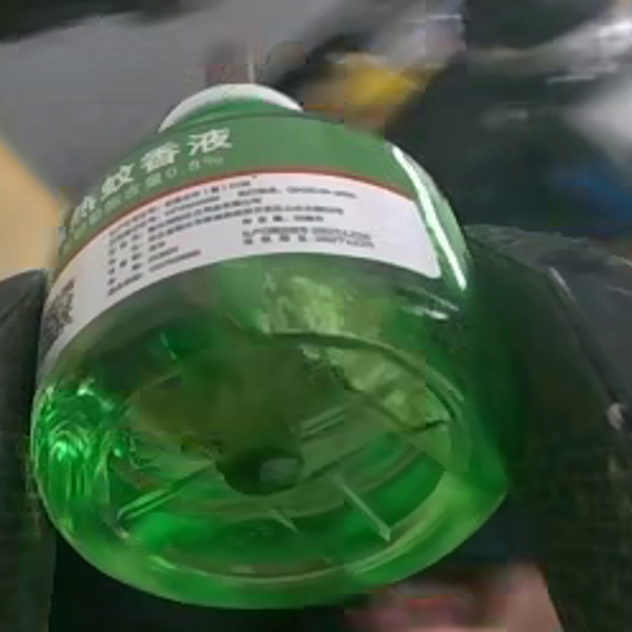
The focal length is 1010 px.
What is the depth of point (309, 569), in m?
0.098
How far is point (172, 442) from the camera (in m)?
0.088
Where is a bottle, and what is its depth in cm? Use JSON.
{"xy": [258, 383], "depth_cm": 8.4}
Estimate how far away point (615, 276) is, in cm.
8.4
